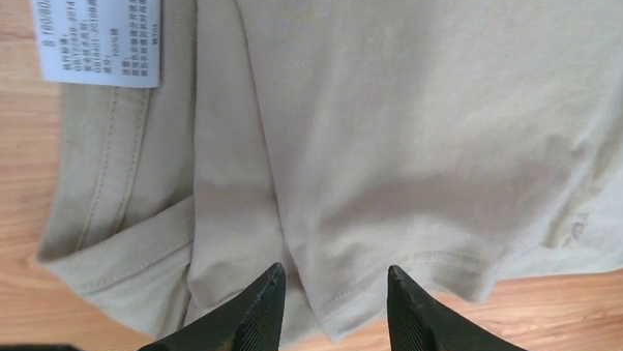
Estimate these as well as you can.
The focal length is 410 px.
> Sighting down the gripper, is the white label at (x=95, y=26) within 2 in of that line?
No.
